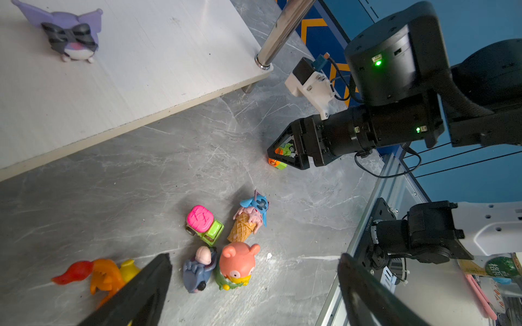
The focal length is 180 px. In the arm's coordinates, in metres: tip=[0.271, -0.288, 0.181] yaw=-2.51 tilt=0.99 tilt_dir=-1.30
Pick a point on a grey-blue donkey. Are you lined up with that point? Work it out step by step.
Grey-blue donkey: pixel (199, 271)
Spot straight below the gripper: (188, 256)
Offset right in the picture ≈ 0.006 m
Offset up in the picture ≈ -0.013 m
Picture right, in the arm's axes = (cos(yaw), sin(yaw)) = (cos(-2.51), sin(-2.51)) = (-0.807, -0.590)
Picture up, in the arm's axes = (-sin(yaw), cos(yaw)) = (0.590, -0.807)
Move = offset right * picture right + offset up * picture up = 0.006 * (-0.807, -0.590) + (-0.013) * (0.590, -0.807) = (-0.013, 0.007) m
New position = tip + move = (0.271, -0.288) + (-0.013, 0.007) = (0.258, -0.281) m
Distance to move = sqrt((-0.013)^2 + 0.007^2) = 0.015 m
Lined up (within 0.02 m)? 0.015 < 0.02, so yes
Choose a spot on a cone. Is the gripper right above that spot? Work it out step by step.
Cone: pixel (250, 217)
Spot straight below the gripper: (188, 256)
Offset right in the picture ≈ 0.067 m
Offset up in the picture ≈ 0.043 m
Picture right, in the arm's axes = (cos(yaw), sin(yaw)) = (cos(-2.51), sin(-2.51)) = (-0.807, -0.590)
Picture up, in the arm's axes = (-sin(yaw), cos(yaw)) = (0.590, -0.807)
Move = offset right * picture right + offset up * picture up = 0.067 * (-0.807, -0.590) + 0.043 * (0.590, -0.807) = (-0.029, -0.074) m
New position = tip + move = (0.271, -0.288) + (-0.029, -0.074) = (0.242, -0.362) m
Distance to move = sqrt((-0.029)^2 + (-0.074)^2) = 0.079 m
Lined up (within 0.02 m)? 0.079 >= 0.02, so no
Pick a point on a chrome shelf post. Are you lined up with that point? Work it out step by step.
Chrome shelf post: pixel (282, 28)
Spot straight below the gripper: (188, 256)
Offset right in the picture ≈ 0.066 m
Offset up in the picture ≈ 0.274 m
Picture right, in the arm's axes = (cos(yaw), sin(yaw)) = (cos(-2.51), sin(-2.51)) = (-0.807, -0.590)
Picture up, in the arm's axes = (-sin(yaw), cos(yaw)) = (0.590, -0.807)
Move = offset right * picture right + offset up * picture up = 0.066 * (-0.807, -0.590) + 0.274 * (0.590, -0.807) = (0.108, -0.260) m
New position = tip + move = (0.271, -0.288) + (0.108, -0.260) = (0.379, -0.548) m
Distance to move = sqrt(0.108^2 + (-0.260)^2) = 0.282 m
Lined up (within 0.02 m)? 0.282 >= 0.02, so no
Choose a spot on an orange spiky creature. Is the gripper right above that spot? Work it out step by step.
Orange spiky creature: pixel (104, 275)
Spot straight below the gripper: (188, 256)
Offset right in the picture ≈ -0.077 m
Offset up in the picture ≈ -0.012 m
Picture right, in the arm's axes = (cos(yaw), sin(yaw)) = (cos(-2.51), sin(-2.51)) = (-0.807, -0.590)
Picture up, in the arm's axes = (-sin(yaw), cos(yaw)) = (0.590, -0.807)
Move = offset right * picture right + offset up * picture up = -0.077 * (-0.807, -0.590) + (-0.012) * (0.590, -0.807) = (0.055, 0.055) m
New position = tip + move = (0.271, -0.288) + (0.055, 0.055) = (0.326, -0.233) m
Distance to move = sqrt(0.055^2 + 0.055^2) = 0.078 m
Lined up (within 0.02 m)? 0.078 >= 0.02, so no
